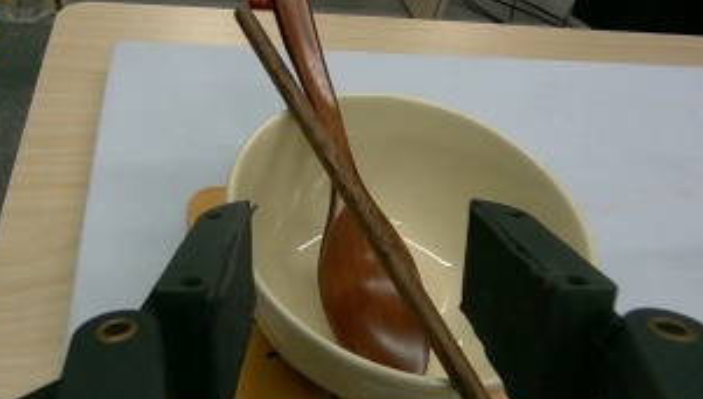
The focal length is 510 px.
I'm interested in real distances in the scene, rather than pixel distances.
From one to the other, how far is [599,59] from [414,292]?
17.01 inches

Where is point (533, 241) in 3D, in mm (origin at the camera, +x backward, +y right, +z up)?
(-86, 30, -7)

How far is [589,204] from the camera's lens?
0.30 meters

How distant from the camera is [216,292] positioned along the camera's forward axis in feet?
0.23

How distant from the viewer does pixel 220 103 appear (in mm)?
290

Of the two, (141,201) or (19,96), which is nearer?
(141,201)

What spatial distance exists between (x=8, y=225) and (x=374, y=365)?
7.84 inches

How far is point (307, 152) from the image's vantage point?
0.20m

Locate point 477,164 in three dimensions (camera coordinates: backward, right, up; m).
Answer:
(-0.209, 0.051, 0.014)

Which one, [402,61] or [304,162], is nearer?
[304,162]

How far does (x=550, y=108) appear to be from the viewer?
35.8 centimetres

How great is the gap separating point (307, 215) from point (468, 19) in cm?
195.1

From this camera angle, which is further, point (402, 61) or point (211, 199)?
point (402, 61)

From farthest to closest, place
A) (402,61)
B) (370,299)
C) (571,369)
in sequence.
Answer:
(402,61)
(370,299)
(571,369)

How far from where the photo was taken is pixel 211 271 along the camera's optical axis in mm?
74

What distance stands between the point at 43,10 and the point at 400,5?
123.6 centimetres

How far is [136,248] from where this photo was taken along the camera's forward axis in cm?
21.3

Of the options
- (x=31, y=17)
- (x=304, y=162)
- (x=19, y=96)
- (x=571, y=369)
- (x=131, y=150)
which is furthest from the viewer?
(x=31, y=17)

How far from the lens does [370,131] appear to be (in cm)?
21.0

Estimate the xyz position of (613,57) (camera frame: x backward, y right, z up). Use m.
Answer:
(-0.482, 0.240, 0.131)

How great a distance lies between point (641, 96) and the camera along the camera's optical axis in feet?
1.29

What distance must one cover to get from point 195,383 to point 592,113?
0.36 m

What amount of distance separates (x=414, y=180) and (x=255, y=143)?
0.08 meters
